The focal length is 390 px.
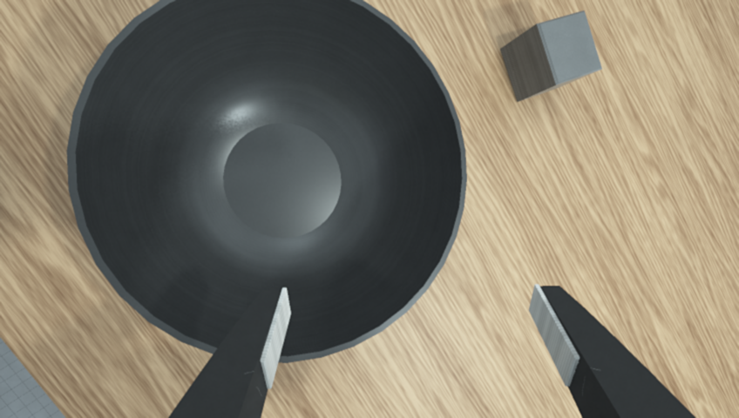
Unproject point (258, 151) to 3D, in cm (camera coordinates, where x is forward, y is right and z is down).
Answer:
(24.1, -6.9, -3.6)

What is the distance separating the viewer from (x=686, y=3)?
14.05 inches

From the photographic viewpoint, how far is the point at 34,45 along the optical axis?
0.696 ft

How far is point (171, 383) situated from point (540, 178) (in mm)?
294

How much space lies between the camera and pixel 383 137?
0.804 ft

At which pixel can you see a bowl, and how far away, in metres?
[267,168], 0.242 metres

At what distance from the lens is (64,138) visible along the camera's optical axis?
0.21 metres

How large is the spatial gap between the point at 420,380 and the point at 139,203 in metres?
0.21

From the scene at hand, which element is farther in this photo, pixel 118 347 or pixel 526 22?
pixel 526 22

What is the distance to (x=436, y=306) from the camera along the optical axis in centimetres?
27.8

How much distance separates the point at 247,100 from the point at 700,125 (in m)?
0.40

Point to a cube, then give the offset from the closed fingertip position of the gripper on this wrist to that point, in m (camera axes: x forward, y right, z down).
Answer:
(551, 56), offset (0.127, 0.108, -0.134)

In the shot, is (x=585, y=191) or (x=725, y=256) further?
(x=725, y=256)

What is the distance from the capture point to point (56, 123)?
21.4 cm

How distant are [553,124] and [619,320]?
0.17 metres

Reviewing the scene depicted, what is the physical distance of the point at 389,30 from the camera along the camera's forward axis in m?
0.20

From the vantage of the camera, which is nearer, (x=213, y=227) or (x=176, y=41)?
(x=176, y=41)

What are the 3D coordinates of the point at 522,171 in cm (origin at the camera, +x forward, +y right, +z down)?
(30.1, 11.9, -2.9)

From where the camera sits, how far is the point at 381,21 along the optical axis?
0.20 meters
